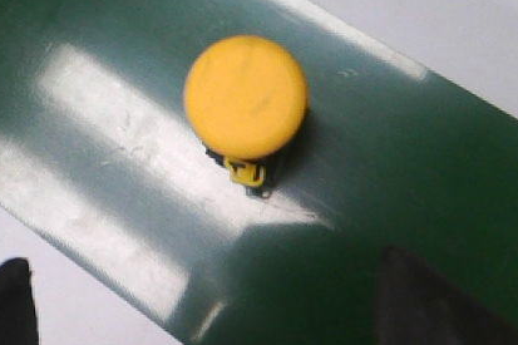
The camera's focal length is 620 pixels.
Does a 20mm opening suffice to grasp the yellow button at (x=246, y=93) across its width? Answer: No.
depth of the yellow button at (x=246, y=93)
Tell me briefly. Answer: The distance between the lens and the yellow button at (x=246, y=93) is 194mm.
